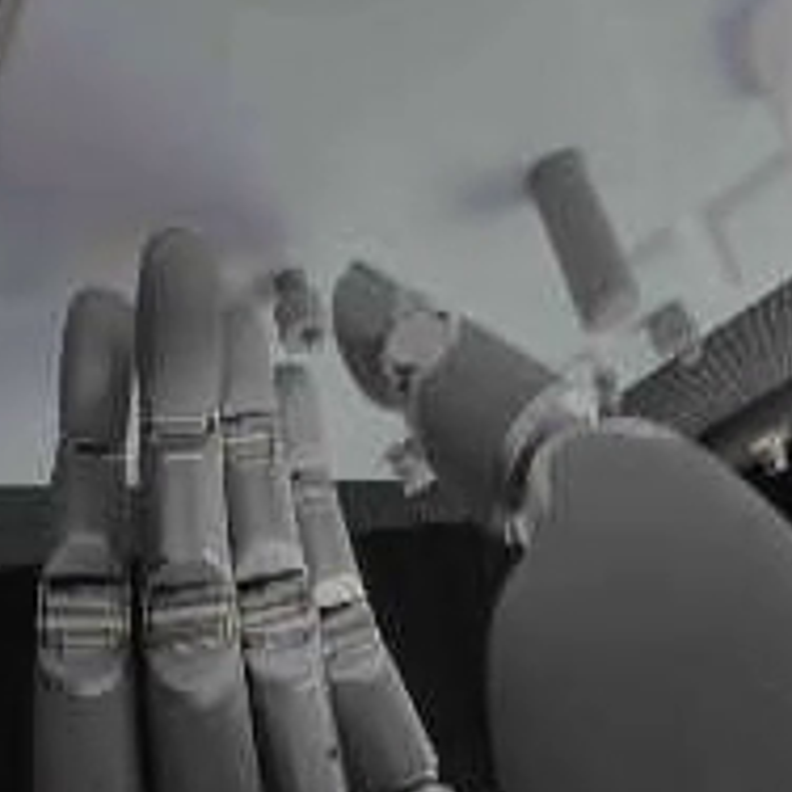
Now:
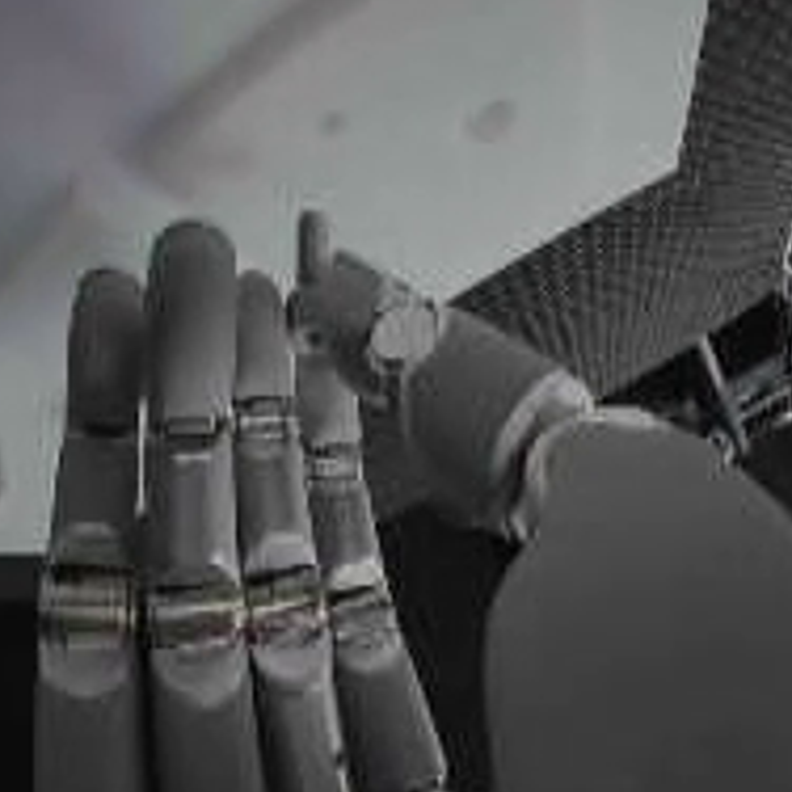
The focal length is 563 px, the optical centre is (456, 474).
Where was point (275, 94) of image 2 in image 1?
[781, 179]
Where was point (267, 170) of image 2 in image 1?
[758, 216]
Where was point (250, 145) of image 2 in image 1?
[757, 204]
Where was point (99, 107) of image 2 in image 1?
[709, 189]
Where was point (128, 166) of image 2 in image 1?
[702, 218]
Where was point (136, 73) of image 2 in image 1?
[732, 173]
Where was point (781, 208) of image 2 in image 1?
out of view
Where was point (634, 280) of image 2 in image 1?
out of view
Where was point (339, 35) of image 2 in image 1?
out of view
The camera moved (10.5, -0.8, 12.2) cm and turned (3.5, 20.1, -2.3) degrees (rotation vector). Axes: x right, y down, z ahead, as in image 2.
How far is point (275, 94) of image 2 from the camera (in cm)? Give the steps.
Same point in image 1: (781, 179)
Lens distortion: too large to triangulate
Estimated depth ≈ 12.0 cm
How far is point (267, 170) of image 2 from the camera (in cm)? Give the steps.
Same point in image 1: (758, 216)
Lens distortion: too large to triangulate
Estimated depth ≈ 14.0 cm
